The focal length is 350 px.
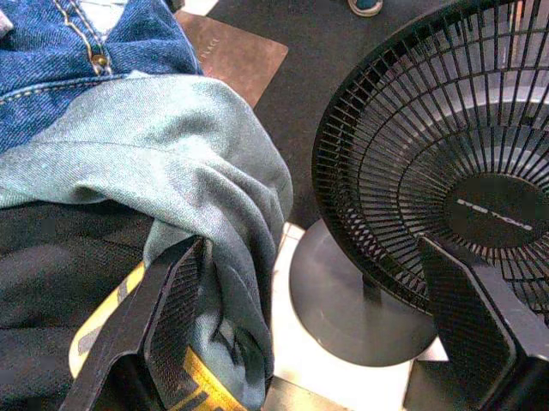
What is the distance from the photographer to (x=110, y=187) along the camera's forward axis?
9.4cm

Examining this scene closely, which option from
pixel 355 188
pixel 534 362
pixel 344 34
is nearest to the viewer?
pixel 534 362

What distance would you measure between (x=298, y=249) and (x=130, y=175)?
664mm

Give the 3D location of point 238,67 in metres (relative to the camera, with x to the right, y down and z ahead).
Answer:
(-0.093, -0.356, 0.891)

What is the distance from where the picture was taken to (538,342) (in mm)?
66

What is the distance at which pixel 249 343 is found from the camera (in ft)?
0.442

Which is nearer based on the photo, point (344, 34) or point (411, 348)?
point (411, 348)

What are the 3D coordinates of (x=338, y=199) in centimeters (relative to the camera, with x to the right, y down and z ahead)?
(7.1, -0.5, 38.2)

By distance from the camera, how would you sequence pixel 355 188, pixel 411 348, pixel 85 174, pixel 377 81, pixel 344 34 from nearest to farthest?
pixel 85 174
pixel 377 81
pixel 355 188
pixel 411 348
pixel 344 34

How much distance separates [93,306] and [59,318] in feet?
0.033

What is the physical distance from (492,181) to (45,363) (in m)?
0.323

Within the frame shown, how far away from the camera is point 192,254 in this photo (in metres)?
0.098

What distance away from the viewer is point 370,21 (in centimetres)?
97.7

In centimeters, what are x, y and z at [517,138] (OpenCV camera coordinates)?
(18.8, -5.2, 26.4)

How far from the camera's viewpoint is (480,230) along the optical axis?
32.5 centimetres

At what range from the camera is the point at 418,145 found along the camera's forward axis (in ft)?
1.000

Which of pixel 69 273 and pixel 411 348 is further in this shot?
pixel 411 348

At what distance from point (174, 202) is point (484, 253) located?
317 mm

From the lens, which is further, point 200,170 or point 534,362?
point 200,170

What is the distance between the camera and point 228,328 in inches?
5.04

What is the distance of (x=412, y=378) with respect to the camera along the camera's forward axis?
25.51 inches

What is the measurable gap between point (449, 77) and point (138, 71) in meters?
0.222

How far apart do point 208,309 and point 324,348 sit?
0.626m
